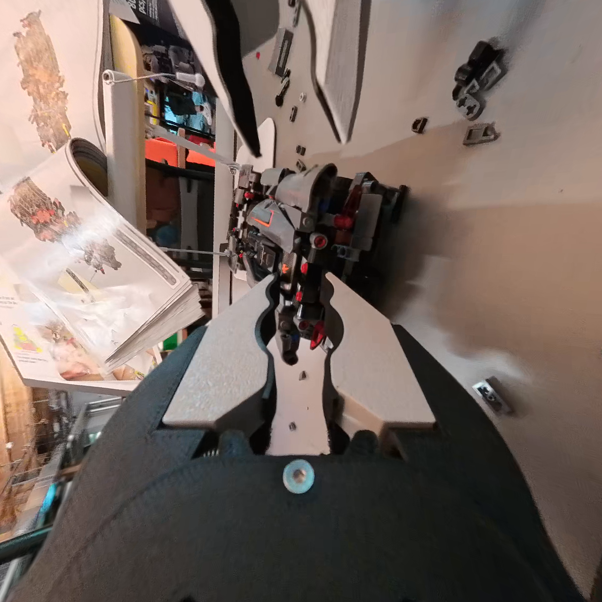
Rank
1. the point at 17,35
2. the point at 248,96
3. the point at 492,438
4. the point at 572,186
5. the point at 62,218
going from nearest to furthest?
the point at 492,438, the point at 572,186, the point at 248,96, the point at 62,218, the point at 17,35

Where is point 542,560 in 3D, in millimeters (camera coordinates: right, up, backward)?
(40, -43, -42)

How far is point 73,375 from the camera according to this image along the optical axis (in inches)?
14.53

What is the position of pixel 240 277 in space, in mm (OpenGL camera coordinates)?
(-109, 41, -453)

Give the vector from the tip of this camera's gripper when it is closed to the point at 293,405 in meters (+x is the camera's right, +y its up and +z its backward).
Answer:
(-0.010, -0.142, -0.153)

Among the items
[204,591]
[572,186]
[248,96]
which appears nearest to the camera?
[204,591]

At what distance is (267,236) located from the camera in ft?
0.556

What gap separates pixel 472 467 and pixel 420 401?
0.055ft

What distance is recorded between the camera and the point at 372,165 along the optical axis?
0.192 meters

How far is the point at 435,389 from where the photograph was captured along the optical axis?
0.231 feet

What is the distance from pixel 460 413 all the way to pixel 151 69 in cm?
62.6

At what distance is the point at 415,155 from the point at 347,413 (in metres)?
0.167

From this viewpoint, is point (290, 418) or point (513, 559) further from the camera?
point (290, 418)

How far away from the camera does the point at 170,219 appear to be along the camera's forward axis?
1283 millimetres

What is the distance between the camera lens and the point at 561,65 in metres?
0.105

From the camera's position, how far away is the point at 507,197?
121 millimetres

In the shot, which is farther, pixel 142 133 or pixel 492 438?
pixel 142 133

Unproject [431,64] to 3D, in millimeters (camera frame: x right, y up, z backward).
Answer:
(78, 142, -152)

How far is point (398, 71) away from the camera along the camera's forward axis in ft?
0.560

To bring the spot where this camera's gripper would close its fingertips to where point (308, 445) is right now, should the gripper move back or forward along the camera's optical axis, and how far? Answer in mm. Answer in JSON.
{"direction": "forward", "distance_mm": 124}

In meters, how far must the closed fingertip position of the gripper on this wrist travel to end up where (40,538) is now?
1.044

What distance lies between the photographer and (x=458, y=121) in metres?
0.139

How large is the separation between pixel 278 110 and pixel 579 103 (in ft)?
1.021

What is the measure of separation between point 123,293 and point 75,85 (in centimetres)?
22.5

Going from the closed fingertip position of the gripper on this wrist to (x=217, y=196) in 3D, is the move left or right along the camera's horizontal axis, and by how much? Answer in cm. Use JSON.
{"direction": "left", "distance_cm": 20.2}

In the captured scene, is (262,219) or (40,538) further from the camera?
(40,538)
